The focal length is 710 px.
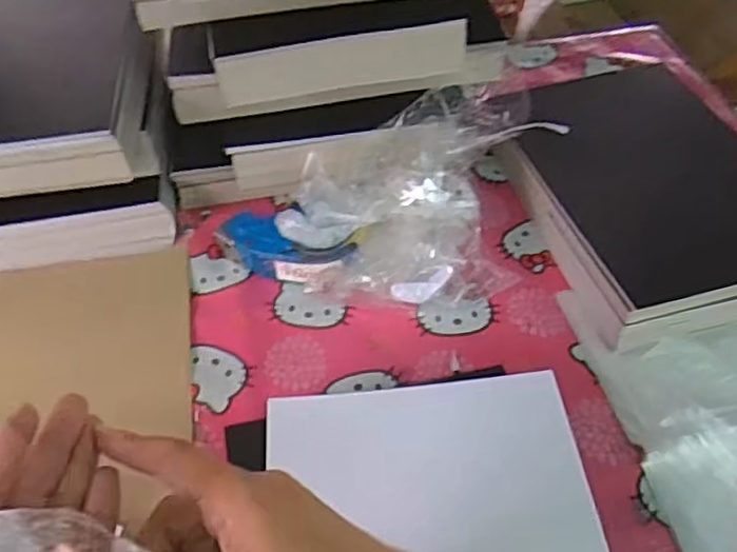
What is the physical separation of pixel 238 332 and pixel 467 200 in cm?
28.3

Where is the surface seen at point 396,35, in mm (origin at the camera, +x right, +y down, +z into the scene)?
(29, -249, 733)

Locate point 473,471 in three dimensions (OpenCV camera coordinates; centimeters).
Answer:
(8.2, 15.2, 54.9)

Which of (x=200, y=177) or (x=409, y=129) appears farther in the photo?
(x=200, y=177)

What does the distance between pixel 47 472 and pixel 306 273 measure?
46.8cm

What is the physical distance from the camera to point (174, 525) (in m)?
0.32

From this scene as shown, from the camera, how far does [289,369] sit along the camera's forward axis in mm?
713

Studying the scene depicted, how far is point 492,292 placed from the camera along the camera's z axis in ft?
2.47

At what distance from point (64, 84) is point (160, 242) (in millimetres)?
320

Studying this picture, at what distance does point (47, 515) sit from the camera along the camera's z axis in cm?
28.8

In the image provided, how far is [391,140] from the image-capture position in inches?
29.76

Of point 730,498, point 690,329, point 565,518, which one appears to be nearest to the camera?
point 565,518

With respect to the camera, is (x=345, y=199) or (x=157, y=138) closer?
(x=345, y=199)

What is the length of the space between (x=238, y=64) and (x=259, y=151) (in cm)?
9.9

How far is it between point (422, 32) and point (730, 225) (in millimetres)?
454

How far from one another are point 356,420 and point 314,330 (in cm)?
18.0

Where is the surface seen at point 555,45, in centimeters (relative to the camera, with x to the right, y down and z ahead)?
(28.6, -35.3, 108.7)

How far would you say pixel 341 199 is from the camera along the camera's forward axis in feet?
2.45

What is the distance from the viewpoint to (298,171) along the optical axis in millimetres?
776

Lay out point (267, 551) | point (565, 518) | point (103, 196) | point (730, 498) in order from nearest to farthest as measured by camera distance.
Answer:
point (267, 551) < point (565, 518) < point (730, 498) < point (103, 196)

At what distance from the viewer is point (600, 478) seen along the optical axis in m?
0.62

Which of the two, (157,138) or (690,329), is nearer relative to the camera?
(690,329)

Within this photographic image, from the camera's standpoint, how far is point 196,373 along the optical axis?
71.3 centimetres
